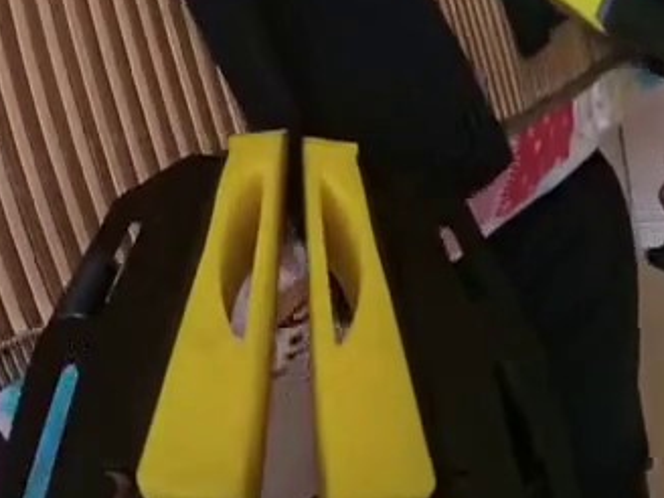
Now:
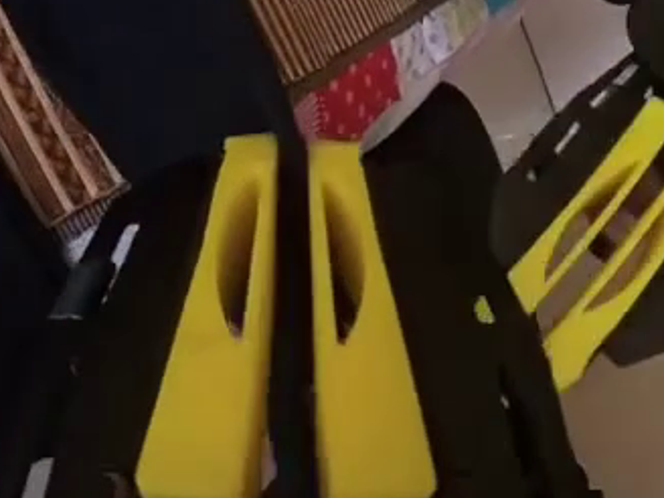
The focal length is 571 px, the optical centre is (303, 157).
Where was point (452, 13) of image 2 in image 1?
[615, 81]
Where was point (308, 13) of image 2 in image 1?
[518, 49]
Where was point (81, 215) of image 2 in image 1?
hidden
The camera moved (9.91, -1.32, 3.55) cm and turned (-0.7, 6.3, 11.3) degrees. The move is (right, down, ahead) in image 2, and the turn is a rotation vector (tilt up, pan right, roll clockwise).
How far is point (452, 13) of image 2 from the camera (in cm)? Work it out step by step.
In image 1: (615, 81)
Lens distortion: too large to triangulate
Depth ≈ 61.3 cm
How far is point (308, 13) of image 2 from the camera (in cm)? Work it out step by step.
In image 1: (518, 49)
Lens distortion: too large to triangulate
Depth ≈ 41.4 cm
